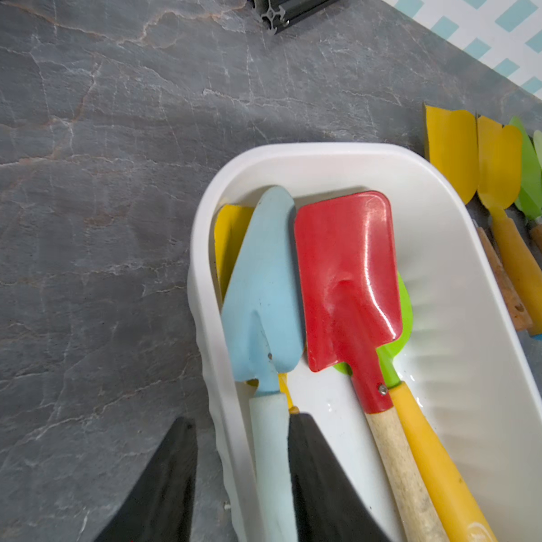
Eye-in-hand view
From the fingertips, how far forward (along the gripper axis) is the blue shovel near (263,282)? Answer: Around 7.1cm forward.
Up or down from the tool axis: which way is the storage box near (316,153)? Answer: Move the gripper up.
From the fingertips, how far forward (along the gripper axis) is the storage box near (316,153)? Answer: Around 9.2cm forward.
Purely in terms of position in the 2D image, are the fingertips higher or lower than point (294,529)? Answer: In the 2D image, the fingertips appear higher than point (294,529).
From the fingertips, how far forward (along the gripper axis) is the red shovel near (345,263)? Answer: Around 9.8cm forward.
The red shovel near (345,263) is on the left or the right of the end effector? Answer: Right, as far as I can tell.
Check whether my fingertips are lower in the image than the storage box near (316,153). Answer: Yes.
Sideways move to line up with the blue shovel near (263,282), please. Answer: For the blue shovel near (263,282): 1.4cm right.
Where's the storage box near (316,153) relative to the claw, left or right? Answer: Right for the storage box near (316,153).
